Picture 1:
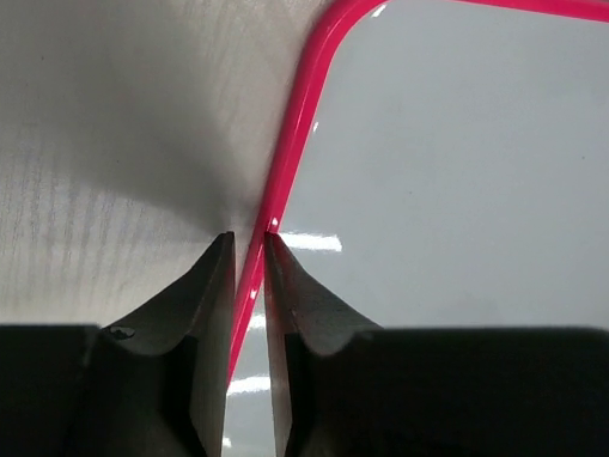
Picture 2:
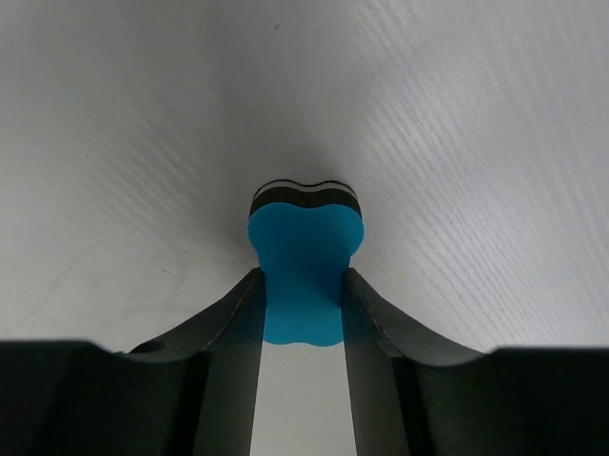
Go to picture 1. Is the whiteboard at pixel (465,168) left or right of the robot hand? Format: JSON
{"result": "right"}
